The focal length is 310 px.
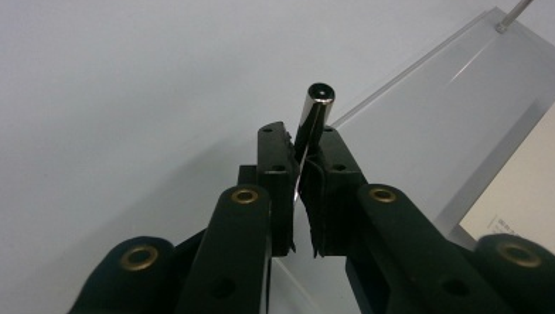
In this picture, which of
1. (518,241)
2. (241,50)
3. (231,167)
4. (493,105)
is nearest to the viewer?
(518,241)

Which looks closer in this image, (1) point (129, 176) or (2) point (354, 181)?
(2) point (354, 181)

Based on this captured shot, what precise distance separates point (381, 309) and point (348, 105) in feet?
0.36

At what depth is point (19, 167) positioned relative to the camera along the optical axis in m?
0.10

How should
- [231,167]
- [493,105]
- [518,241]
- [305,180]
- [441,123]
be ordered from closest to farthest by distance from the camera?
[518,241]
[305,180]
[231,167]
[441,123]
[493,105]

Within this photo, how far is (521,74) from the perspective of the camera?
21.5 cm

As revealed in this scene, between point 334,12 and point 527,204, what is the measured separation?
15.1cm

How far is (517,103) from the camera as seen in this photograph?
19.9 centimetres

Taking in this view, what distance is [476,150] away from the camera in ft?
0.56

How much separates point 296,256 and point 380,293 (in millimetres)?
58

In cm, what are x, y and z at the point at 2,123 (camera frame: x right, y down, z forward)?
(-9.6, -1.2, 10.6)

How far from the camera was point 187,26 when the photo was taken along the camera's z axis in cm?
14.5

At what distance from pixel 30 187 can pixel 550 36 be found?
13.74 inches

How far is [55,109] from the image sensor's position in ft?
0.37

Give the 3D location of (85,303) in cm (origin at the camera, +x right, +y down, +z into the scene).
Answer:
(-3.1, 2.3, 4.8)

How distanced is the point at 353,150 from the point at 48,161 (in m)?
0.12

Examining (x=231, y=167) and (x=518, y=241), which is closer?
(x=518, y=241)

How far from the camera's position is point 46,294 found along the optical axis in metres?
0.09

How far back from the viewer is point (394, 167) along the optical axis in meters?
0.15

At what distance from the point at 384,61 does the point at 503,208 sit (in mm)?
101

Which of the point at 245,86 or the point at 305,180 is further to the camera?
the point at 245,86

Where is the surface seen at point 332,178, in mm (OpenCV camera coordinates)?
(14, 6, 80)

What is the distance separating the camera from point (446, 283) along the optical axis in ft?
0.17
